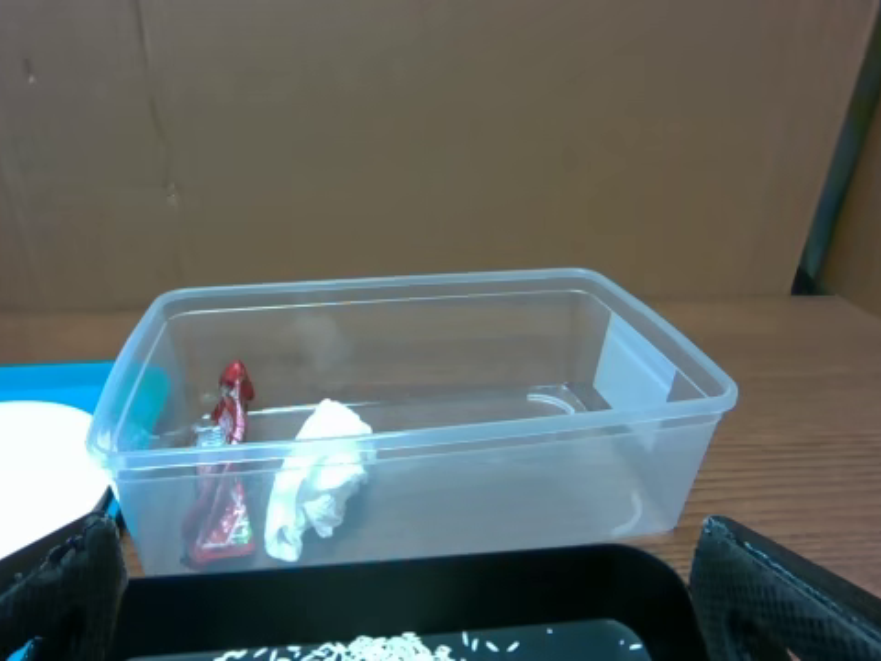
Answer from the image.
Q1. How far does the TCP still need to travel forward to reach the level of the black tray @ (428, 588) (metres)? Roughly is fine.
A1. about 0.13 m

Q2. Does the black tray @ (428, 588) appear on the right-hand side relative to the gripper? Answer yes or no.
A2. yes

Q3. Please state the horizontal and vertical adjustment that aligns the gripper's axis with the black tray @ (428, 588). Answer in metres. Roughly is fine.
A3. 0.01 m right, 0.15 m down

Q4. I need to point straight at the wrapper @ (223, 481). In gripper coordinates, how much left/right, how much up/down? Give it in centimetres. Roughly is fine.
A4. 8 cm left, 10 cm down

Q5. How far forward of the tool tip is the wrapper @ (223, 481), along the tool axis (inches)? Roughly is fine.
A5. about 6 in

